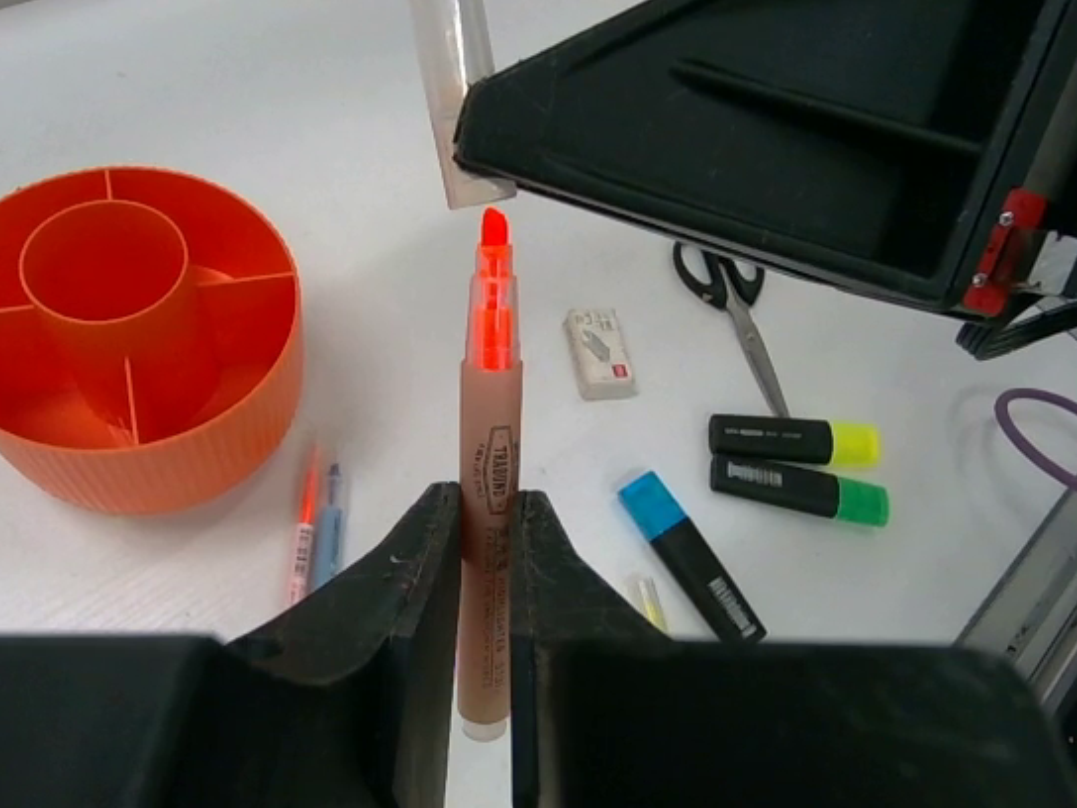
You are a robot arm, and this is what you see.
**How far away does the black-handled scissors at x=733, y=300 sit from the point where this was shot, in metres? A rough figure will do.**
~0.51 metres.

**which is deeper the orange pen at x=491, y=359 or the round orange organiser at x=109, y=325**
The round orange organiser.

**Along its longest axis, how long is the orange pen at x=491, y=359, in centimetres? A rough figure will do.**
~11 centimetres.

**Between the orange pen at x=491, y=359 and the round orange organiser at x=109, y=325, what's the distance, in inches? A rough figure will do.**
~9 inches.

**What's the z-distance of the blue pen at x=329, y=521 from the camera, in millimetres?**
~388 millimetres.

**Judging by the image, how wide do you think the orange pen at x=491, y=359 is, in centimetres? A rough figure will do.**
~1 centimetre.

